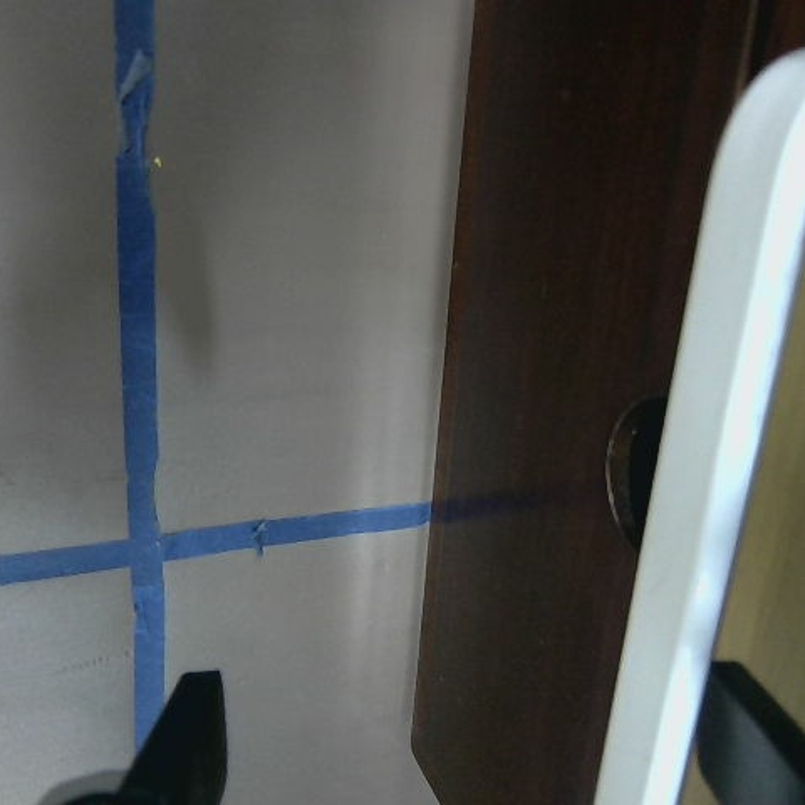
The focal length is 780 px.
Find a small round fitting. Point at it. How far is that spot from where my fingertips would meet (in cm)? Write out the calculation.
Where the fingertips would meet: pixel (455, 684), depth ~ 16.0 cm
Small round fitting: pixel (628, 492), depth ~ 18.4 cm
Forward = object depth - fingertip depth = 18.4 - 16.0 = 2.4 cm
Right of the fingertips ~ 4.3 cm
Down from the fingertips ~ -3.7 cm
Total distance = sqrt(forward**2 + right**2 + down**2) = sqrt(2.4**2 + 4.3**2 + (-3.7)**2) = 6.2 cm
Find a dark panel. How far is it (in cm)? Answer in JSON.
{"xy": [557, 336], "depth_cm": 20.7}
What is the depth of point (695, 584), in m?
0.123
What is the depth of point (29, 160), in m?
0.206
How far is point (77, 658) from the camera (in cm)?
25.7
